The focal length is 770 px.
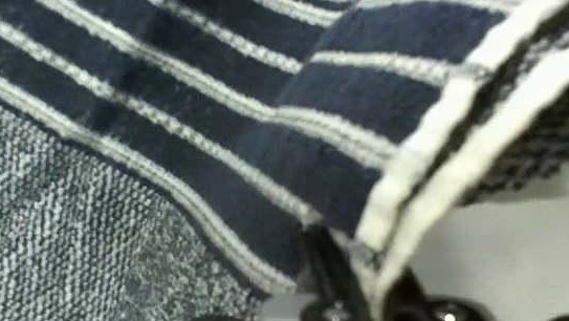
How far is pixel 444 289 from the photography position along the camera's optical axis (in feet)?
1.045

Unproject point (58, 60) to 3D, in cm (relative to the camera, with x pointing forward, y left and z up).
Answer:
(28.4, 8.5, 3.8)

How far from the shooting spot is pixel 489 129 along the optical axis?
15.1 cm

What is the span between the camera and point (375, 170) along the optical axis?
15.7 centimetres

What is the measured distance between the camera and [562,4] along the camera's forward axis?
0.152m

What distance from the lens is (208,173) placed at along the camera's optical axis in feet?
0.916

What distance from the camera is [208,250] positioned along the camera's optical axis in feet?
0.931

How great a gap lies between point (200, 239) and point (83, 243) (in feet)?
0.152

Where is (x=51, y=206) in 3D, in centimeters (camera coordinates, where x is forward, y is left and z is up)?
(28.7, 8.9, -1.7)

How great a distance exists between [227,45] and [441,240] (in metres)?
0.117

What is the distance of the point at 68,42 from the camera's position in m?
0.284

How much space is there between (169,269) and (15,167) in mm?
70

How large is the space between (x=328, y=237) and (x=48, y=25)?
0.557 ft

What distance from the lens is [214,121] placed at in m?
0.288

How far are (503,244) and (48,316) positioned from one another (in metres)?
0.185

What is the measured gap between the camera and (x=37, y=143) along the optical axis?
28.4 cm

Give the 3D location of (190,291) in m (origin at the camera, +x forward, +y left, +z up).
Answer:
(0.288, 0.036, -0.050)

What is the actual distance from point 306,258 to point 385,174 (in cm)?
2.4
